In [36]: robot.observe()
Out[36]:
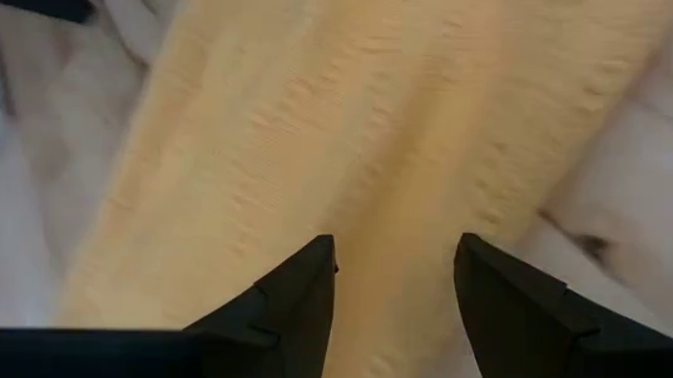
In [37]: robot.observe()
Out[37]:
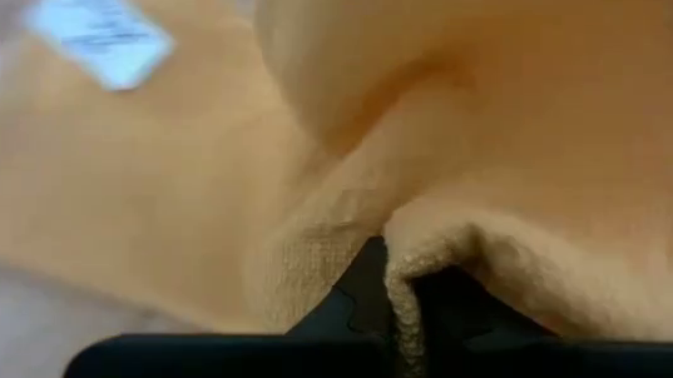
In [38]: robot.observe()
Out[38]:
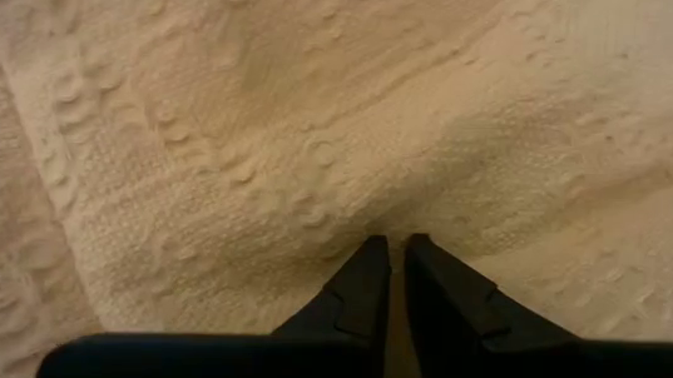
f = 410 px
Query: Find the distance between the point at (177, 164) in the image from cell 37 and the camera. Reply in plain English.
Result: The image puts the point at (177, 164) in the image from cell 37 at a depth of 8 inches.
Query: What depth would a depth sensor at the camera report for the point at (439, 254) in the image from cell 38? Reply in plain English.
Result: The distance from the camera to the point at (439, 254) in the image from cell 38 comes out to 3 inches.
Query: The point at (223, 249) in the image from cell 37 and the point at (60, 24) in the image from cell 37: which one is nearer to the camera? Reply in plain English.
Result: Measured from the camera, the closer of the point at (223, 249) in the image from cell 37 and the point at (60, 24) in the image from cell 37 is the point at (223, 249) in the image from cell 37.
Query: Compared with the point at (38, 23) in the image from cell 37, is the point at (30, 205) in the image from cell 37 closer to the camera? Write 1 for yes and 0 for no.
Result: 1
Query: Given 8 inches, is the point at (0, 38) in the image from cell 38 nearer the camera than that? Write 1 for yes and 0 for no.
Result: 1
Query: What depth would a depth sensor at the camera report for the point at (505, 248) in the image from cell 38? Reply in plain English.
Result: The distance from the camera to the point at (505, 248) in the image from cell 38 comes out to 4 inches.
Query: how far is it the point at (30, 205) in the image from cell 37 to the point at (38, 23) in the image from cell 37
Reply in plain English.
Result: Measured in 3D, the distance from the point at (30, 205) in the image from cell 37 to the point at (38, 23) in the image from cell 37 is 4 inches.
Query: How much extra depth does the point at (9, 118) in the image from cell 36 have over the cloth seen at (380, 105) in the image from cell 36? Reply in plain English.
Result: The additional distance from the camera to the point at (9, 118) in the image from cell 36, beyond the cloth seen at (380, 105) in the image from cell 36, is 9 inches.
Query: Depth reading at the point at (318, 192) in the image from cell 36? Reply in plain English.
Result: The image puts the point at (318, 192) in the image from cell 36 at a depth of 7 inches.
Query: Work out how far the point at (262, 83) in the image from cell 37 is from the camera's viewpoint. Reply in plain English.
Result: Measured from the camera, the point at (262, 83) in the image from cell 37 is 9 inches away.
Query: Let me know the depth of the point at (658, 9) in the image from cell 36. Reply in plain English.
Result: In camera coordinates, the point at (658, 9) in the image from cell 36 has a depth of 5 inches.
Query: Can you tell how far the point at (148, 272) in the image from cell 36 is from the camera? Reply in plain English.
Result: From the lens, the point at (148, 272) in the image from cell 36 is about 8 inches away.
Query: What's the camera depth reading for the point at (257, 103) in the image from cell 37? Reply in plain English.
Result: The distance between the lens and the point at (257, 103) in the image from cell 37 is 8 inches.
